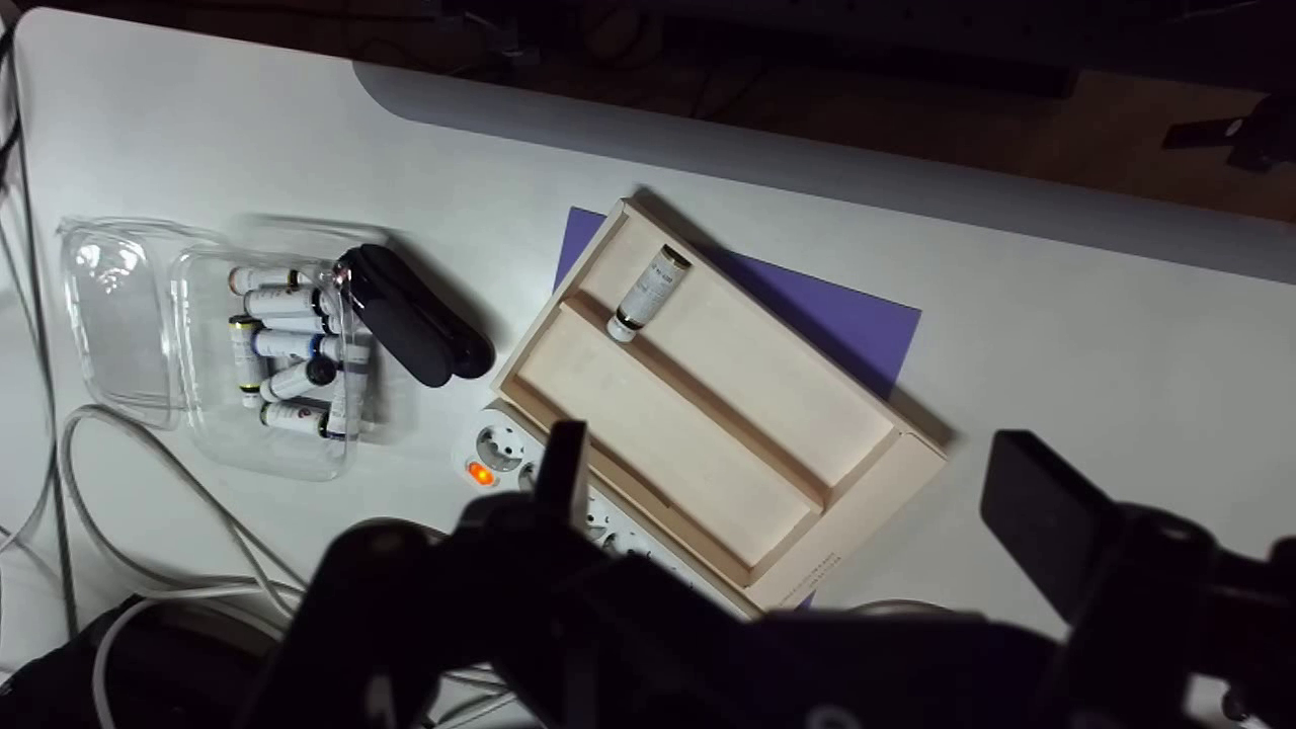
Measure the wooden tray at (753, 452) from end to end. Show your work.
Physical size ≈ 28.5 cm
Endpoints: (554, 296), (860, 542)
Size in pixels = √((860 - 554)² + (542 - 296)²) = 393 px
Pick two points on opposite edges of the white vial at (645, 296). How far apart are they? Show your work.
Physical size ≈ 7.8 cm
Endpoints: (613, 339), (679, 254)
Size in pixels = √((679 - 613)² + (339 - 254)²) = 108 px
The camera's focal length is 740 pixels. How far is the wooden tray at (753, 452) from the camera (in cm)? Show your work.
Depth = focal length · physical size / size in pixels = 740 · 28.5 / 393 = 53.7 cm
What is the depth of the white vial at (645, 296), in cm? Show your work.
Depth = focal length · physical size / size in pixels = 740 · 7.8 / 108 = 53.4 cm
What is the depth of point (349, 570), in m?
0.101
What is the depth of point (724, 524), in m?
0.580
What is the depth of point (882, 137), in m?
1.240
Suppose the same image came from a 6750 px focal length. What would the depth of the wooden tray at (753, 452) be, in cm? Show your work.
Depth = focal length · physical size / size in pixels = 6750 · 28.5 / 393 = 489.5 cm
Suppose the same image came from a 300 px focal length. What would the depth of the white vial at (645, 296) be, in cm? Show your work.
Depth = focal length · physical size / size in pixels = 300 · 7.8 / 108 = 21.7 cm
